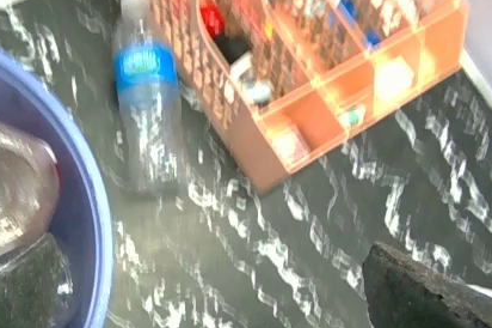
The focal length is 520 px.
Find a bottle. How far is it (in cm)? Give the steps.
Pixel: (145, 62)
Opposite edges: (118, 94), (177, 85)
Size in the image = sqrt((177 - 118)^2 + (94 - 85)^2) = 60 px
True size ≈ 6.2 cm
Distance from the camera = focal length * true size / size in the image = 520 * 6.2 / 60 = 53.7 cm
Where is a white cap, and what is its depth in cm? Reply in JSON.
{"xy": [134, 2], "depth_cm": 56.1}
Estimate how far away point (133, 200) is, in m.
0.54
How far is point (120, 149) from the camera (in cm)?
55.3
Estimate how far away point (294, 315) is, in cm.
55.6
